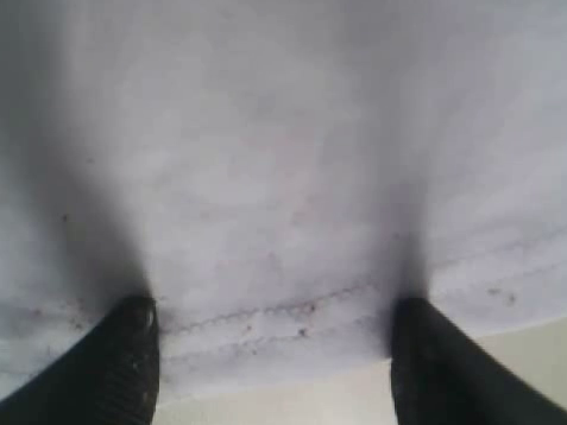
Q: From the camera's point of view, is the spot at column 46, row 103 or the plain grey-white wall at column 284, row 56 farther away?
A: I can't answer that: there isn't a plain grey-white wall in the photo.
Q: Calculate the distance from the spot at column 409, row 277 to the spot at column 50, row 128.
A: 73 millimeters.
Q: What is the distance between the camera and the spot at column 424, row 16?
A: 95 millimeters.
